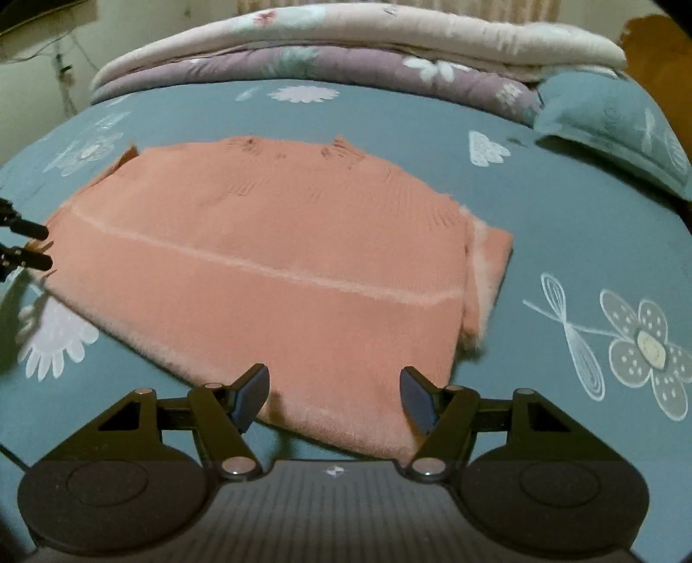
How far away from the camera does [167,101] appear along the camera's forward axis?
2.131 feet

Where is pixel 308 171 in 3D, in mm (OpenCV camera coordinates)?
(-29, -140, 338)

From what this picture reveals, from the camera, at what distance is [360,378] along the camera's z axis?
179 mm

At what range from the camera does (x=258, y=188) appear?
0.309 m

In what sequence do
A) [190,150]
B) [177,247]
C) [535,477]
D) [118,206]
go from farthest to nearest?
[190,150] → [118,206] → [177,247] → [535,477]

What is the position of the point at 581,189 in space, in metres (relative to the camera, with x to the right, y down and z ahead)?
(0.390, -0.171, 0.373)

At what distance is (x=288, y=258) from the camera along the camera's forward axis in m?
0.239

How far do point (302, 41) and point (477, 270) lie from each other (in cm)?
75.8

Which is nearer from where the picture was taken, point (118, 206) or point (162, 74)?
point (118, 206)

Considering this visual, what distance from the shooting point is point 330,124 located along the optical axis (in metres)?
0.461

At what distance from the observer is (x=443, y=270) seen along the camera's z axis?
0.224m

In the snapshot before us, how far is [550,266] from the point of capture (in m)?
0.266

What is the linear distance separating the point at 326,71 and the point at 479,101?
369 millimetres

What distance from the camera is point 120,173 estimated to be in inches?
13.81

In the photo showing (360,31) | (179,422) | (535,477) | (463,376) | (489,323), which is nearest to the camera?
(535,477)

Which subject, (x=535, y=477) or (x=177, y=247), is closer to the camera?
(x=535, y=477)

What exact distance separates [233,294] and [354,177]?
188 mm

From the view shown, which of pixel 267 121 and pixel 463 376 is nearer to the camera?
pixel 463 376

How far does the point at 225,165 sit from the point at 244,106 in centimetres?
28.8

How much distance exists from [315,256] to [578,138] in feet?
1.839

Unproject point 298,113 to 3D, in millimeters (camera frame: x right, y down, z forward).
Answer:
(-63, -323, 498)

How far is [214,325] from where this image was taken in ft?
0.675

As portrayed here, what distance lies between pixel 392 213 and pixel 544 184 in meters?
0.281
